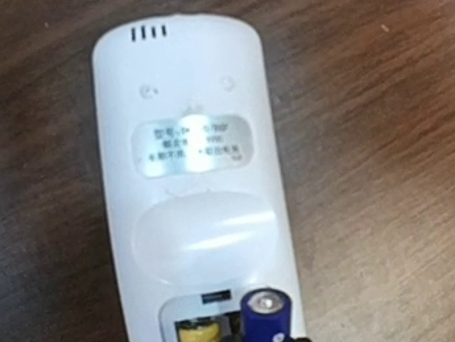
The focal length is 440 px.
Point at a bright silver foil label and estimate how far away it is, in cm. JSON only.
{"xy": [195, 144], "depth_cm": 9.9}
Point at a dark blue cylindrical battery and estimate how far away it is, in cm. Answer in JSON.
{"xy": [267, 307], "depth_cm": 7.9}
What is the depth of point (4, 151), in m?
0.11
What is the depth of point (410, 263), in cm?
13.0
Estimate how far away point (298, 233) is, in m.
0.12
